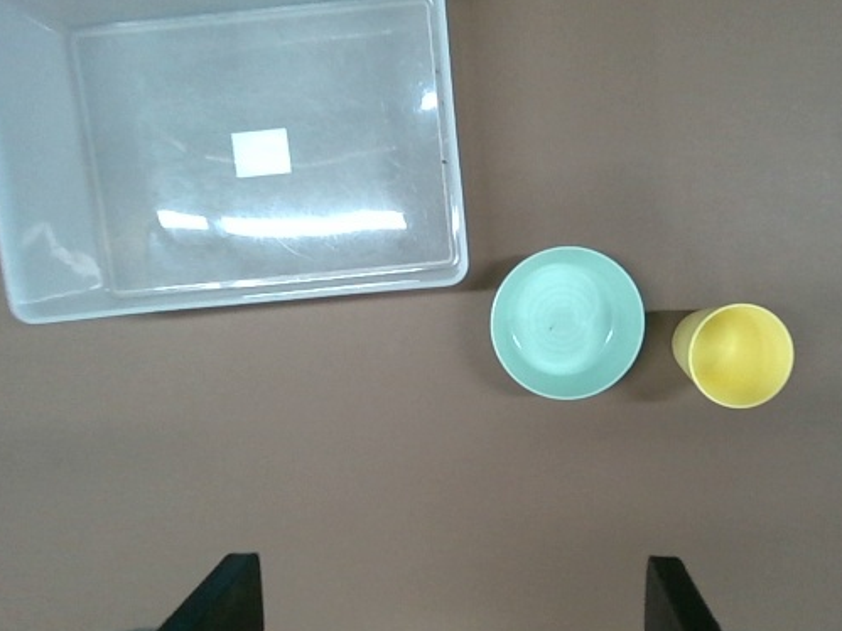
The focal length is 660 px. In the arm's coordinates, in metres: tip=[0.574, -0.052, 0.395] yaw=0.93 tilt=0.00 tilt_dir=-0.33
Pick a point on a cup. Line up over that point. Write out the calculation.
Cup: pixel (739, 355)
Where the gripper would land: (482, 378)
Gap right in the image ≈ 0.209 m
Gap up in the image ≈ 0.020 m
Image right, in the arm's axes = (cos(yaw), sin(yaw)) = (cos(0.93), sin(0.93)) = (0.598, 0.802)
Image up, in the arm's axes = (-sin(yaw), cos(yaw)) = (-0.802, 0.598)
Move = gap right × image right + gap up × image up = 0.209 × (0.598, 0.802) + 0.020 × (-0.802, 0.598) = (0.109, 0.180) m
Target = tip + move = (0.574, -0.052) + (0.109, 0.180) = (0.683, 0.128) m
Distance to move = √(0.109² + 0.180²) = 0.210 m
Lined up to begin with (within 0.02 m)? 0.210 ≥ 0.02, so no
